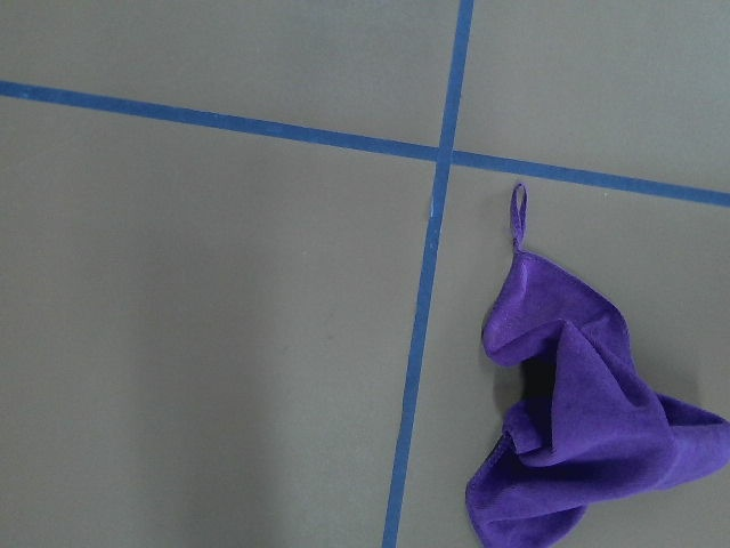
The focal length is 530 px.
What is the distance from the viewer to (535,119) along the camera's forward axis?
38.0 cm

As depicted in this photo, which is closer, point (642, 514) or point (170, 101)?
point (170, 101)

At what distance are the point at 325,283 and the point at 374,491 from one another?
6.05 inches

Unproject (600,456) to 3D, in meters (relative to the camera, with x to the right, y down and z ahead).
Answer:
(0.142, 0.112, 0.320)

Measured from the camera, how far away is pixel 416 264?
0.377 metres

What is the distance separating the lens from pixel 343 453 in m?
0.377

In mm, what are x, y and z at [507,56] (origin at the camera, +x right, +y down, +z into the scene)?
(100, -154, 377)

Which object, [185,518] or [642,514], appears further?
[642,514]

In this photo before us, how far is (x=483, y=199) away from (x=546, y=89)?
0.092 meters

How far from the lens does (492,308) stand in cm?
38.2

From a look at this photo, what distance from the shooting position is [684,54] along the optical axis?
0.386 meters

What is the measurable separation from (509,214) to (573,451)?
165 millimetres

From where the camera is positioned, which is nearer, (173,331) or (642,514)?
(173,331)

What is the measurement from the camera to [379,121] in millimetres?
372

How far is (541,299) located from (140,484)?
31.2 cm

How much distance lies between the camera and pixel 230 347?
0.369 meters

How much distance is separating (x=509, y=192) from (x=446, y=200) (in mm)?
46

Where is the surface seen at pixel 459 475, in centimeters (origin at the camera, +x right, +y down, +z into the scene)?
(6.7, 14.8, 38.3)

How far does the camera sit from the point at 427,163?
37.5 cm

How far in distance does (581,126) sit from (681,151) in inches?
3.10

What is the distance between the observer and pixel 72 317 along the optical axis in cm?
36.1
